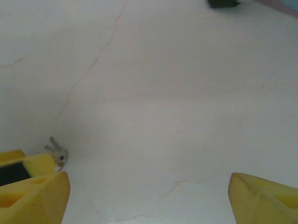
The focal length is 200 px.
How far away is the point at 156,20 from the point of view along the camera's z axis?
0.210 metres

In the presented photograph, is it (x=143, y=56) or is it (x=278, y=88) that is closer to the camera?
(x=278, y=88)

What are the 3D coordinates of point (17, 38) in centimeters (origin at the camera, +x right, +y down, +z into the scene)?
(-19.8, -11.0, 29.0)

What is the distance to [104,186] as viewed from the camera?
0.713 ft

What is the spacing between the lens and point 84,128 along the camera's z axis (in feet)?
0.764

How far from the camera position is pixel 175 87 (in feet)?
0.644

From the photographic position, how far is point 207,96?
7.27 inches

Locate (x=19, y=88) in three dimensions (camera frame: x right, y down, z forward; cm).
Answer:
(-18.9, -3.4, 28.0)

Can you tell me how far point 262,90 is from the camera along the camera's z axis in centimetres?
16.9

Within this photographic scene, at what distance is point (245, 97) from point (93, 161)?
0.565 ft

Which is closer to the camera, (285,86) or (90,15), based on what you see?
(285,86)

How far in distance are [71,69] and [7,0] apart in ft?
0.613

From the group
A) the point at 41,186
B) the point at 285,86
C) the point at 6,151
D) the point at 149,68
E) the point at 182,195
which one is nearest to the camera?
the point at 41,186

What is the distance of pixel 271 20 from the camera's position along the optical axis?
6.69 inches

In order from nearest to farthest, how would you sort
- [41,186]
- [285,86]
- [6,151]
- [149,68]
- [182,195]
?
[41,186]
[285,86]
[182,195]
[149,68]
[6,151]

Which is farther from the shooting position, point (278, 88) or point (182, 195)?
point (182, 195)

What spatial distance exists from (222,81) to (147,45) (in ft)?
0.288

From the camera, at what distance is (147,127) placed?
0.204m

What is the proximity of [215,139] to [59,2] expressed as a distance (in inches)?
10.51

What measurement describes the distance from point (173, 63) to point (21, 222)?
0.174 metres

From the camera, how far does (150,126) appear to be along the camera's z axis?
203mm

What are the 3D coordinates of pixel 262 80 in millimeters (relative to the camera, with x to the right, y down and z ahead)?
(98, -27, 169)

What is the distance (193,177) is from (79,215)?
0.143 meters
